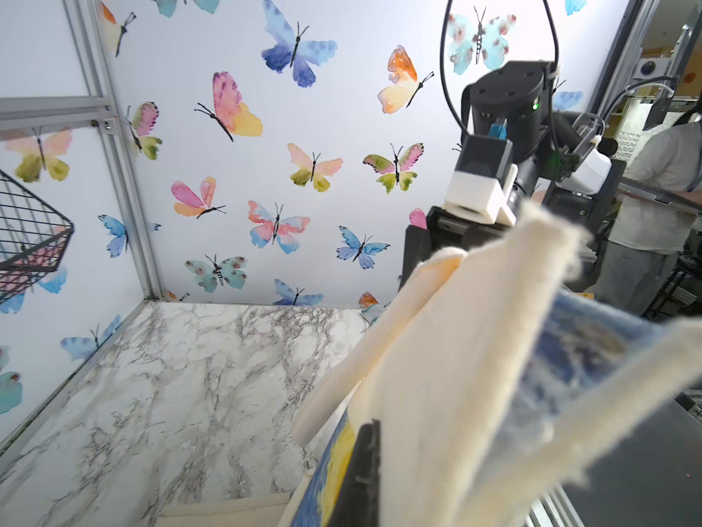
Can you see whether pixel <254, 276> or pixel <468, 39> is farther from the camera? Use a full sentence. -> Of pixel <254, 276> and pixel <468, 39>, the one sitting further away is pixel <254, 276>.
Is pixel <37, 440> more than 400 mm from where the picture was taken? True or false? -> True.
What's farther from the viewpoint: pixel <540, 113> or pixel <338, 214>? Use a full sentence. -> Out of pixel <540, 113> and pixel <338, 214>, the one further from the camera is pixel <338, 214>.
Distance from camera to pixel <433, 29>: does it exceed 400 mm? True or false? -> True.
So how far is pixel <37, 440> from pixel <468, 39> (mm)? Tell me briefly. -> Straight-line distance, pixel <37, 440> to pixel <468, 39>: 957 mm.
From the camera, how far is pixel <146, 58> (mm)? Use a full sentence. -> From where the picture was taken, pixel <146, 58> is about 587 mm away.
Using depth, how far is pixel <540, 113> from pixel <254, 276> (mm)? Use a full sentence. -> A string stretched from pixel <540, 113> to pixel <254, 276> would measure 712 mm.
